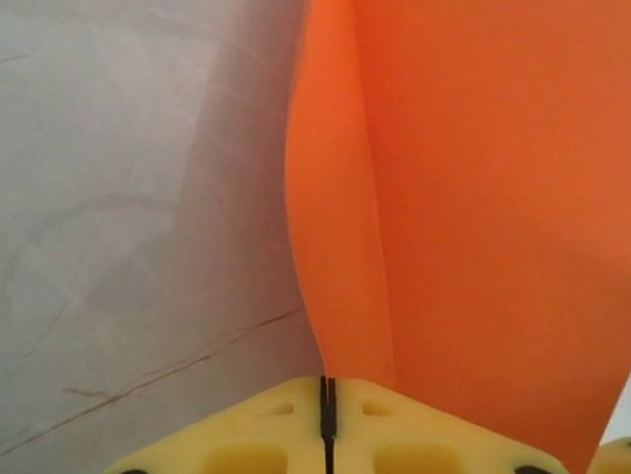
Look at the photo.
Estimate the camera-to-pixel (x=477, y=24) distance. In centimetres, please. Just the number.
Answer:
11.0
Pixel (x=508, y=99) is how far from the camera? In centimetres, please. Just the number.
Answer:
11.2
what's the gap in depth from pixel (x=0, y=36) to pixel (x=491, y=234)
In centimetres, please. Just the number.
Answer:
3.8
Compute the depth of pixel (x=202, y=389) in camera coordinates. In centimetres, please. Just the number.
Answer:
10.2
